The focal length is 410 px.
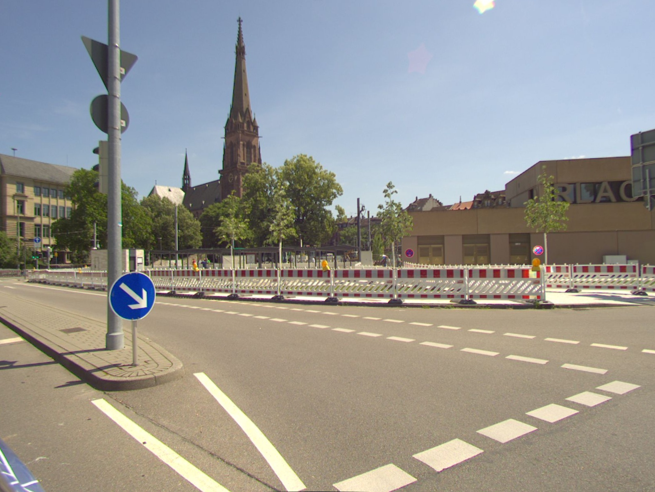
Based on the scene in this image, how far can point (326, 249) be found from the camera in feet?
104

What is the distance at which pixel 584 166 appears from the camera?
26878 millimetres

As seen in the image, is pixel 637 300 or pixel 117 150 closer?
pixel 117 150

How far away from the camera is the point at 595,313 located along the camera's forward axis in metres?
10.5

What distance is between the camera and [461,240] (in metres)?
28.3

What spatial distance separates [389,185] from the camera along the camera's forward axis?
72.8 feet

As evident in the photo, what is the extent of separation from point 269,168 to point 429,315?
236 feet

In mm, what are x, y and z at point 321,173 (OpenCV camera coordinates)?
(-1067, -13349, 77582)

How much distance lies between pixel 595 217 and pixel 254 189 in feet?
203

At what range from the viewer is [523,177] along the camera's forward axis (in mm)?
30948

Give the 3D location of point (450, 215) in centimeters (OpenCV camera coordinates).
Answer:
(843, -206, 2826)

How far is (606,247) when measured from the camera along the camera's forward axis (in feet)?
87.2

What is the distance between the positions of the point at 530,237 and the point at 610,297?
13.9 m

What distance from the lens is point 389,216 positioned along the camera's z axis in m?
22.3

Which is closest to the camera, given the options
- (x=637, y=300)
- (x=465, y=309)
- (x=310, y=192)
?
(x=465, y=309)

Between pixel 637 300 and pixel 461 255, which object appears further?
pixel 461 255

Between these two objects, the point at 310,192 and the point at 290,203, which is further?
the point at 310,192

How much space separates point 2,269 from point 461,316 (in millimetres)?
89216

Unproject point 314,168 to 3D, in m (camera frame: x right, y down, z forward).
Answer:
(-2.42, -13.68, 74.26)

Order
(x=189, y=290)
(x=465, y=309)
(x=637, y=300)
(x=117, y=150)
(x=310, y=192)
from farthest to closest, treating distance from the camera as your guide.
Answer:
(x=310, y=192) > (x=189, y=290) > (x=637, y=300) > (x=465, y=309) > (x=117, y=150)

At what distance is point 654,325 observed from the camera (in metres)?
8.30

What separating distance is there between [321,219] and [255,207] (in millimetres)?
13180

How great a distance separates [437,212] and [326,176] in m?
46.2
